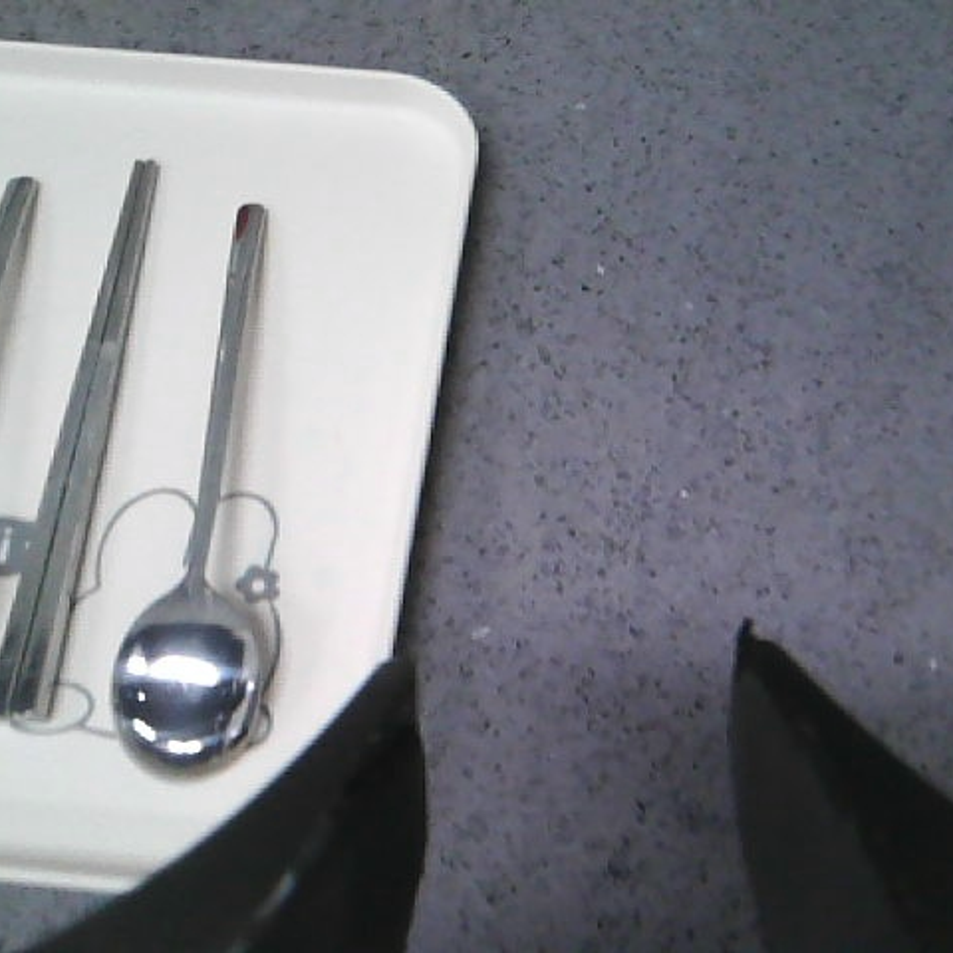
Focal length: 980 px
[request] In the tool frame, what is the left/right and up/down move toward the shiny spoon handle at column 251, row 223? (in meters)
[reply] It's 0.106 m left and 0.028 m up.
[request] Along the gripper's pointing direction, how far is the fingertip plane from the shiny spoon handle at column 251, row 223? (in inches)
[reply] Around 9.1 in to go.
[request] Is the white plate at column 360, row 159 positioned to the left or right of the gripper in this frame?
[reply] Left, that's it.
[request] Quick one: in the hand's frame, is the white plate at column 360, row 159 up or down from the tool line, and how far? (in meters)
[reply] Move 0.047 m up.
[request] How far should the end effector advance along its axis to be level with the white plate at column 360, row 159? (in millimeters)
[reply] Approximately 253 mm.
